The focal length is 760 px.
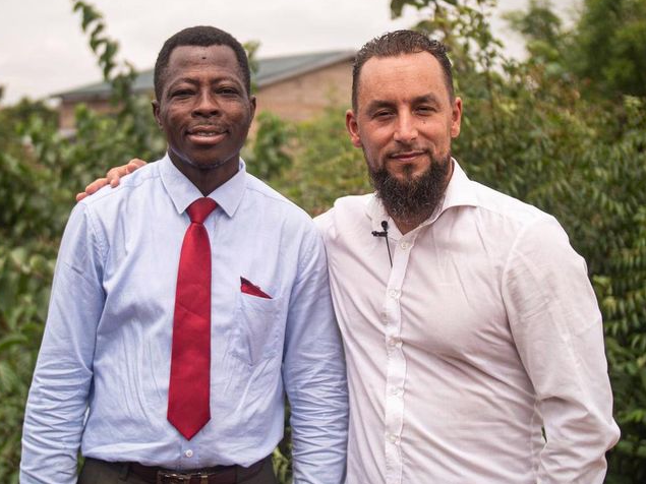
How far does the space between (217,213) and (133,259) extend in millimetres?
302

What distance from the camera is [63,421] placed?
88.7 inches

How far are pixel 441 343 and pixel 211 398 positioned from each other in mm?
688

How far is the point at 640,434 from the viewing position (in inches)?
126

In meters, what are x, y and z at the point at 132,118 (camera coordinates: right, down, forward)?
(-1.42, -0.93, 5.62)

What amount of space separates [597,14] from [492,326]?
19.7 ft

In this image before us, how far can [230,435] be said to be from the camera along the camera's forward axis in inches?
88.2

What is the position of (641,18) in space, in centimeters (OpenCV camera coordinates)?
(289, -203, 692)

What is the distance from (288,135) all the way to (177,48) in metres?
3.78

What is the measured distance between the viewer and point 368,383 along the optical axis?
2.26 metres

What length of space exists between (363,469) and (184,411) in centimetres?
55

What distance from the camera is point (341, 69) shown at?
26321 millimetres

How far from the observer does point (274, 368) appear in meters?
2.36

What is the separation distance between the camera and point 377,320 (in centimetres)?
227

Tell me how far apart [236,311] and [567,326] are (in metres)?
0.94

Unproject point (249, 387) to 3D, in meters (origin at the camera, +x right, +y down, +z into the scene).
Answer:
(-0.22, 0.44, 2.30)

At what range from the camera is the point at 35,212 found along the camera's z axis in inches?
193

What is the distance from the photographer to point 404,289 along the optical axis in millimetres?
2213
